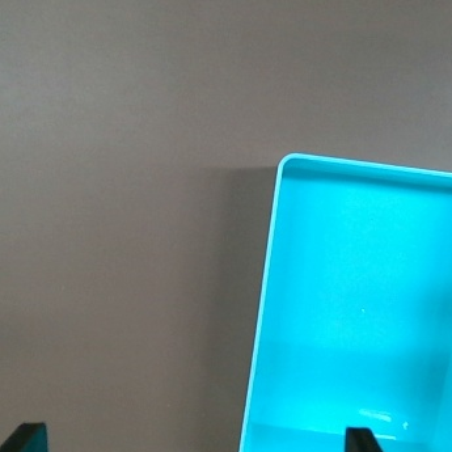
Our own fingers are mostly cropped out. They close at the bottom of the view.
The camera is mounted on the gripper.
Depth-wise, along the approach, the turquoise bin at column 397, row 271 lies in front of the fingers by 39.7 centimeters.
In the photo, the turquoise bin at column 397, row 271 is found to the right of the gripper.
